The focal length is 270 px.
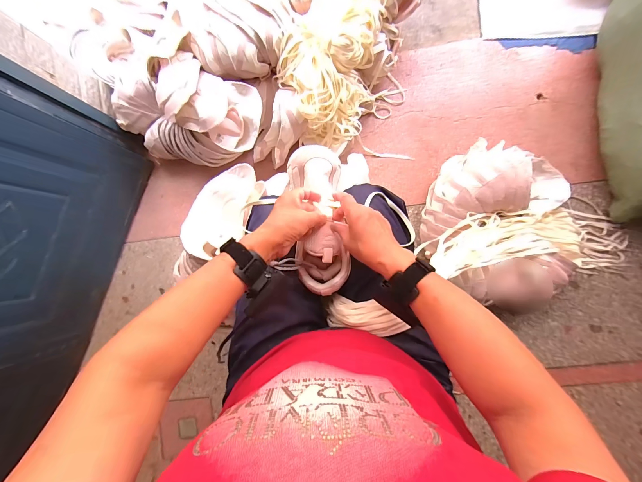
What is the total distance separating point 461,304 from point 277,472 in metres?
0.225

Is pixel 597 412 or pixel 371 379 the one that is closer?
pixel 371 379

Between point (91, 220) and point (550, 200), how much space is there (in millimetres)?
1323

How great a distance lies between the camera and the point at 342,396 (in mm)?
203

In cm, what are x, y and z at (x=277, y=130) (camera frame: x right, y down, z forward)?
(-12.2, -30.6, 75.7)

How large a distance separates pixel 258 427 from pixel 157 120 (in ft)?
3.014

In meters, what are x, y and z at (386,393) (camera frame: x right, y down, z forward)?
(0.052, 0.122, 0.217)

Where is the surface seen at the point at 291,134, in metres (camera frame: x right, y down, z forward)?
(-0.084, -0.302, 0.774)

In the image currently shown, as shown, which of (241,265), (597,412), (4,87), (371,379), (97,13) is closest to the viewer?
(371,379)

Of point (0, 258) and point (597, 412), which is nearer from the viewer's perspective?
point (0, 258)

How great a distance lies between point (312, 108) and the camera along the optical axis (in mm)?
736

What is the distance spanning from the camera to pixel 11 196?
59.3 cm

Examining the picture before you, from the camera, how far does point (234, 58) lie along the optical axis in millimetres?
685

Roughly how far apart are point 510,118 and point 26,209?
4.337 ft

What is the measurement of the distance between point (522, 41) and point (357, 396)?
3.766 feet

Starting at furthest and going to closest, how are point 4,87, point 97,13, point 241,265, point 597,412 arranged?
point 97,13 > point 597,412 > point 4,87 > point 241,265

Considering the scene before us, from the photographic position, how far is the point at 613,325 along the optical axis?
810 mm

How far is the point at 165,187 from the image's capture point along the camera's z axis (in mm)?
922

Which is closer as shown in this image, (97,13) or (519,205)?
(519,205)

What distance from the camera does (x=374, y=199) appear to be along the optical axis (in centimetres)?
46.9

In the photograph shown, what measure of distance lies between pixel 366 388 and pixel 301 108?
705mm

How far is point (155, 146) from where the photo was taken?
84.9 cm

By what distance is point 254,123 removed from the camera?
743mm
